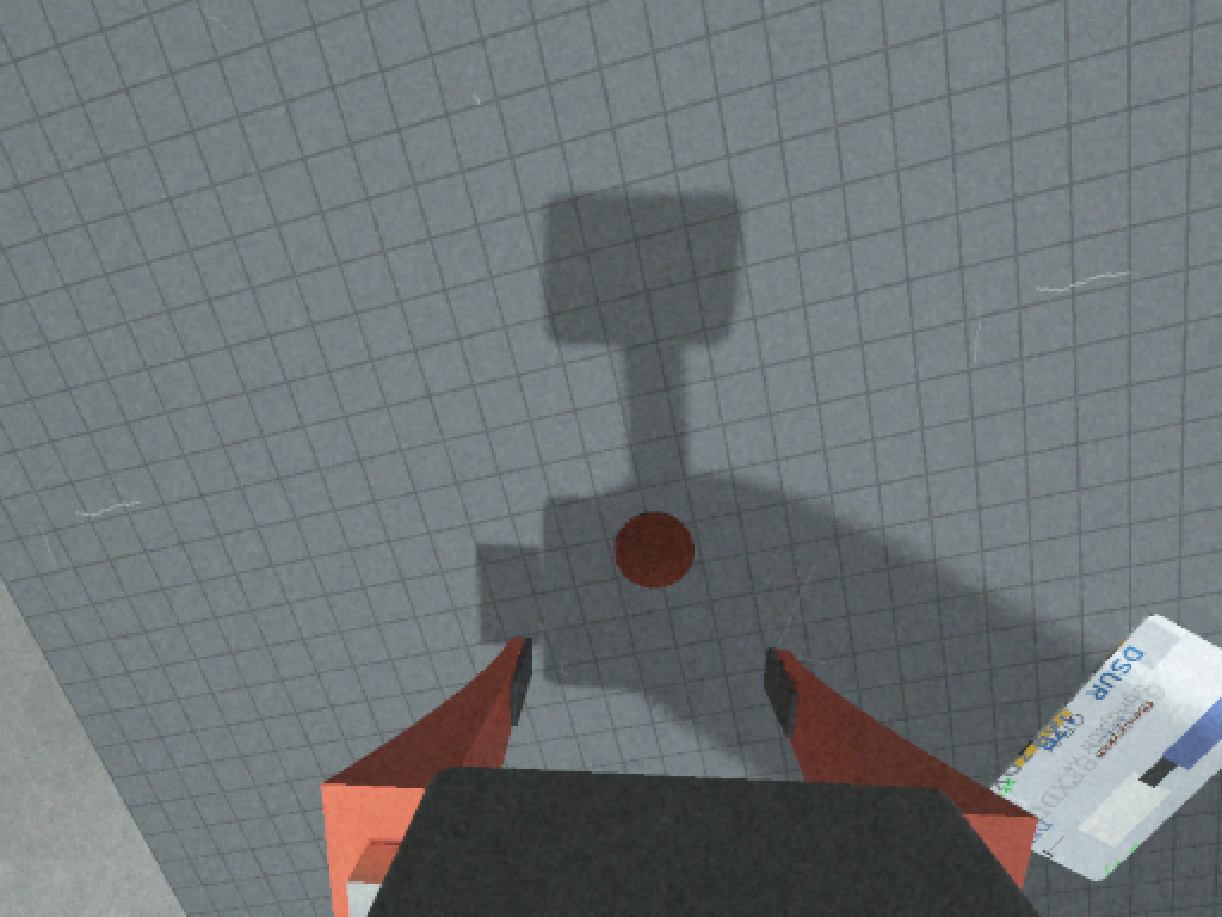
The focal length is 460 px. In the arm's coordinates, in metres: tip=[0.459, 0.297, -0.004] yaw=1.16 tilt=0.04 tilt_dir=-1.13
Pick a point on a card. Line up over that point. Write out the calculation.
Card: pixel (1122, 748)
Spot straight below the gripper: (645, 612)
Error right in the image: about 0.152 m
Error up in the image: about -0.038 m
Image right, in the arm's axes = (cos(yaw), sin(yaw)) = (cos(1.16), sin(1.16)) = (0.399, 0.917)
Image up, in the arm's axes = (-sin(yaw), cos(yaw)) = (-0.917, 0.399)
Move = error right * image right + error up * image up = 0.152 * (0.399, 0.917) + (-0.038) * (-0.917, 0.399) = (0.095, 0.124) m
New position = tip + move = (0.459, 0.297) + (0.095, 0.124) = (0.554, 0.421) m
Length of the move = sqrt(0.095^2 + 0.124^2) = 0.156 m
Already lined up (within 0.02 m)? 0.156 >= 0.02, so no
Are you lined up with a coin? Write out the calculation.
Coin: pixel (655, 550)
Spot straight below the gripper: (645, 612)
Error right in the image: about 0.002 m
Error up in the image: about 0.022 m
Image right, in the arm's axes = (cos(yaw), sin(yaw)) = (cos(1.16), sin(1.16)) = (0.399, 0.917)
Image up, in the arm's axes = (-sin(yaw), cos(yaw)) = (-0.917, 0.399)
Move = error right * image right + error up * image up = 0.002 * (0.399, 0.917) + 0.022 * (-0.917, 0.399) = (-0.019, 0.011) m
New position = tip + move = (0.459, 0.297) + (-0.019, 0.011) = (0.440, 0.308) m
Length of the move = sqrt((-0.019)^2 + 0.011^2) = 0.022 m
Lined up (within 0.02 m)? 0.022 >= 0.02, so no
